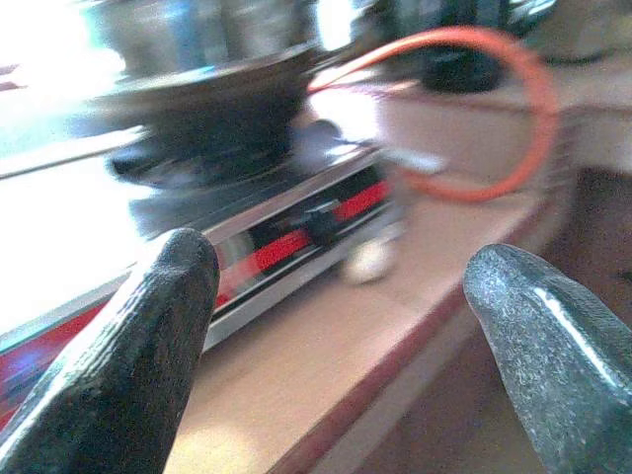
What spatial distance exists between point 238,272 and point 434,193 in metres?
0.307

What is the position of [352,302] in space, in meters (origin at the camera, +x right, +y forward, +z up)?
(0.028, 0.365, -0.058)

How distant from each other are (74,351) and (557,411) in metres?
0.078

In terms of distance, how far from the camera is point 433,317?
1.144 ft

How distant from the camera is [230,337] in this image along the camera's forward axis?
0.343 meters

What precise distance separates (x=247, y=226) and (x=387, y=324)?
14.4 cm

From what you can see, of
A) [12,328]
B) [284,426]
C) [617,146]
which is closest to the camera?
[12,328]

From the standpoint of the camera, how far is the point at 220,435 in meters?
0.276

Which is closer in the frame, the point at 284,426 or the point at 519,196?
the point at 284,426

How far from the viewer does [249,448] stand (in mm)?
265

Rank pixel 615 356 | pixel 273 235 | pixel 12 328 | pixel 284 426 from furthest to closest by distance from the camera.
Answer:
pixel 273 235 → pixel 284 426 → pixel 12 328 → pixel 615 356

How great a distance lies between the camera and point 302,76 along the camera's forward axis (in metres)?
0.382

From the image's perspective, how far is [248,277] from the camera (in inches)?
12.87

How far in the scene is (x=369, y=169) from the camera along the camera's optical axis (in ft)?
1.340

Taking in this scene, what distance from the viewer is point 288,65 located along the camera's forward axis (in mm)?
363

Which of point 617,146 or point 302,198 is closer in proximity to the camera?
point 302,198

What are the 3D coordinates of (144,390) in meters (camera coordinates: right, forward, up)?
(-0.027, 0.061, -0.023)

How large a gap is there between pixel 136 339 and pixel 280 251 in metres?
0.282

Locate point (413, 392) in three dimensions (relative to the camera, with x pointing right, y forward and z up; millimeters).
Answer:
(82, 357, -137)

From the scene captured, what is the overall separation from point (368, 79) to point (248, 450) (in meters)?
0.614

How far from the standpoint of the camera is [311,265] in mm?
366

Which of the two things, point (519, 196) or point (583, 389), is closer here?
point (583, 389)

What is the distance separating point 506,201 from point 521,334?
1.501 feet
